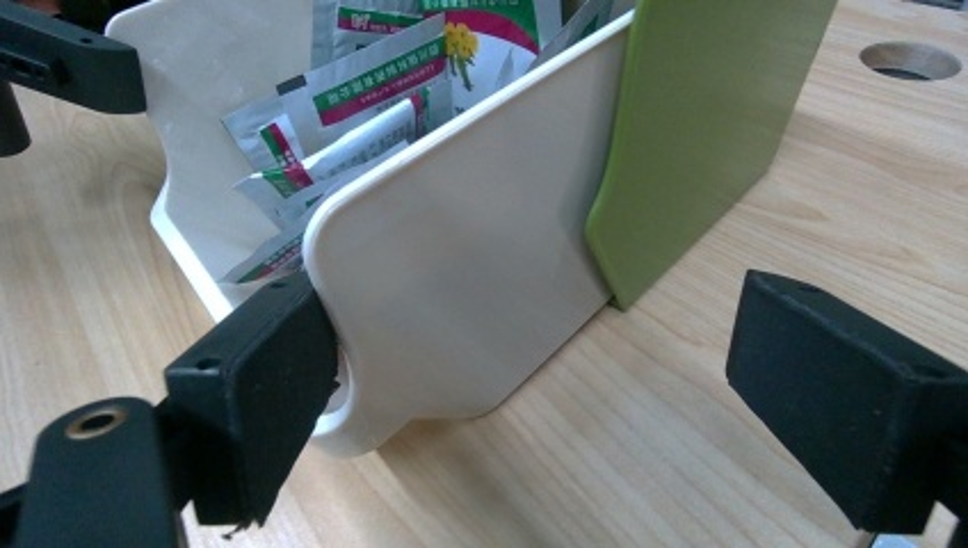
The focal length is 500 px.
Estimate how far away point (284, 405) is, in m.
0.07
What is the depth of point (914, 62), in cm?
31.4
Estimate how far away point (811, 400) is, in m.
0.08
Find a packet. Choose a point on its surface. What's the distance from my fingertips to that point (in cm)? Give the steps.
Where the fingertips would meet: at (522, 302), depth ≈ 11.2 cm
Packet: at (350, 87), depth ≈ 17.7 cm
Ahead = object depth − fingertip depth = 17.7 − 11.2 = 6.5 cm
Right of the fingertips ≈ -5.6 cm
Down from the fingertips ≈ -7.3 cm
Straight-line distance = √(ahead² + right² + down²) = √(6.5² + (-5.6)² + (-7.3)²) = 11.3 cm
